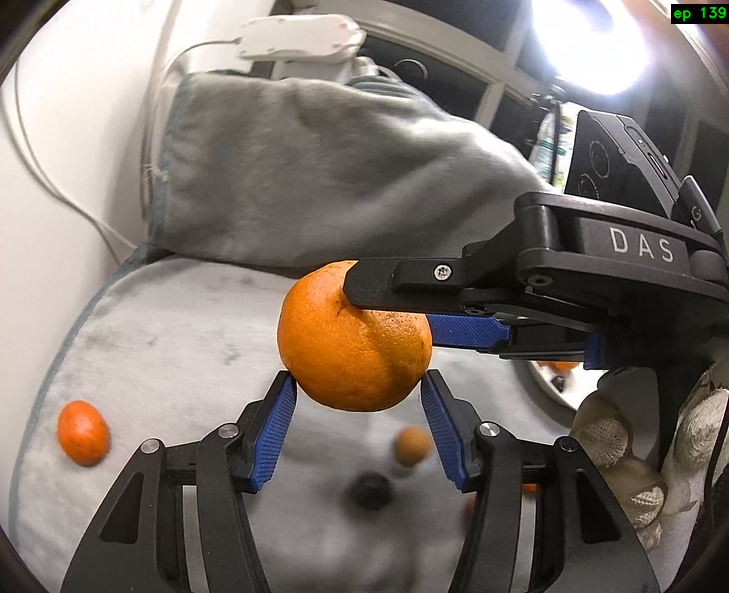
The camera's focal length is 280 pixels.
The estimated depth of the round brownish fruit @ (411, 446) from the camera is 0.167 meters.
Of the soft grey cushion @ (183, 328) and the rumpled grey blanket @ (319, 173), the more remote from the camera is the rumpled grey blanket.
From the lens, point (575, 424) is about 0.090 meters away.
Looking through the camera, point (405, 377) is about 0.106 meters away.
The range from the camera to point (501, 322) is 0.137 meters.
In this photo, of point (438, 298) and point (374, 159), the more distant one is point (374, 159).
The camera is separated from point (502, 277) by 0.063 meters.
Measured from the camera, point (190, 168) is 0.200 meters away.
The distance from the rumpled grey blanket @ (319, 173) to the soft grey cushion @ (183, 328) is 0.179 meters.
